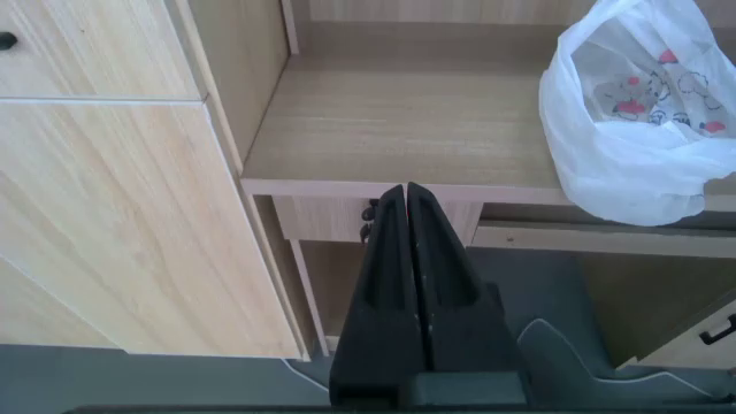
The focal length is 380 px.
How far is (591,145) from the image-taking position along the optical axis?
1.346 feet

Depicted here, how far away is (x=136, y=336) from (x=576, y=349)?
45.19 inches

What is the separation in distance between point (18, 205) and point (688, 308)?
1180 mm

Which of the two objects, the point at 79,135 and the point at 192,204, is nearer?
the point at 79,135

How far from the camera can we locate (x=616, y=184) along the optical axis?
412mm

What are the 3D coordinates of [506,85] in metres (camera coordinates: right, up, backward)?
(0.227, 0.220, -0.617)

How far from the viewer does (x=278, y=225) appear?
0.618 m

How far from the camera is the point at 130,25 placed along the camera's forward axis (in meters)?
0.331

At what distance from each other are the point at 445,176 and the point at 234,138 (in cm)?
26.9

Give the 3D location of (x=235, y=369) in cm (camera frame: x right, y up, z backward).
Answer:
(-34.7, -39.0, -96.3)

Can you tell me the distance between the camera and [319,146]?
1.703 ft

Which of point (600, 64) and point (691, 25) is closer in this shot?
point (691, 25)

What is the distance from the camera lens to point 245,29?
468 mm

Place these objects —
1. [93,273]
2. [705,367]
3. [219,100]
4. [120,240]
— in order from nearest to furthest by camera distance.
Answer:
[219,100] < [120,240] < [93,273] < [705,367]

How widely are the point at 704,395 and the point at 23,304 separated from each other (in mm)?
1627

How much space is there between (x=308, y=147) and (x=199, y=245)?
237mm

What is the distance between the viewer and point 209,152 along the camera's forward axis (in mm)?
441

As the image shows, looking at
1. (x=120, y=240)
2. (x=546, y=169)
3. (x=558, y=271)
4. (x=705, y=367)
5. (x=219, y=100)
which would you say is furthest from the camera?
(x=558, y=271)

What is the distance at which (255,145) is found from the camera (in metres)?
0.518

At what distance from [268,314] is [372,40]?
1.884ft

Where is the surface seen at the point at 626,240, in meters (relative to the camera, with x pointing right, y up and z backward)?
(0.400, -0.035, -0.582)

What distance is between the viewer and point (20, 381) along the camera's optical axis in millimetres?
928

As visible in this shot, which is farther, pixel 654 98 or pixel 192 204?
pixel 654 98
